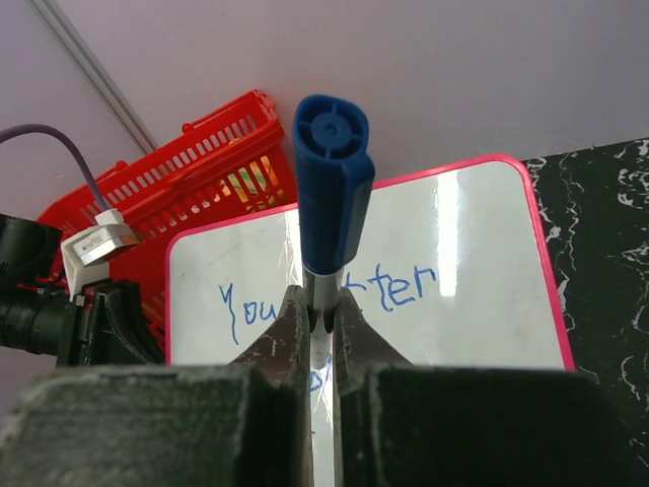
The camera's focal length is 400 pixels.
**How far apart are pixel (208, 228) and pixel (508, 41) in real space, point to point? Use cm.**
In the real scene, pixel (208, 228) and pixel (508, 41) are separated by 45.9 centimetres, point to point.

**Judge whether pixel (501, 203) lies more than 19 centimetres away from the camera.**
Yes.

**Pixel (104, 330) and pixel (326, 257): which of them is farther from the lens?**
Between pixel (104, 330) and pixel (326, 257), the one lying at greater depth is pixel (104, 330).

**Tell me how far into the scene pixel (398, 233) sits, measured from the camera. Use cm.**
Pixel (398, 233) is at a depth of 32.2 centimetres.

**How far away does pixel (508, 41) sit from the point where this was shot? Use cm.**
The camera sees pixel (508, 41) at a depth of 52.3 centimetres.

